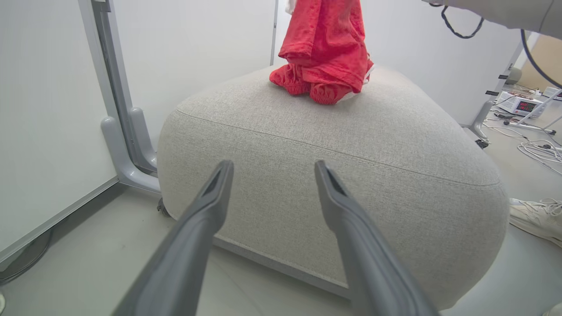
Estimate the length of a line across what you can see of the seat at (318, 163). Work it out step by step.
True span ≈ 51.2 cm
Edges: (177, 107), (504, 238)
Span in the image = √((504 − 177)² + (238 − 107)²) = 352 px
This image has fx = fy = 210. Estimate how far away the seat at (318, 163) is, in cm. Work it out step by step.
Distance = focal length × true span / span in the image = 210 × 51.2 / 352 = 30.5 cm
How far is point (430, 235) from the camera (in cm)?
25.6
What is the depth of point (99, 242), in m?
0.483
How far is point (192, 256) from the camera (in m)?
0.064
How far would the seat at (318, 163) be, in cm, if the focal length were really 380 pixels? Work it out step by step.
Distance = focal length × true span / span in the image = 380 × 51.2 / 352 = 55.3 cm
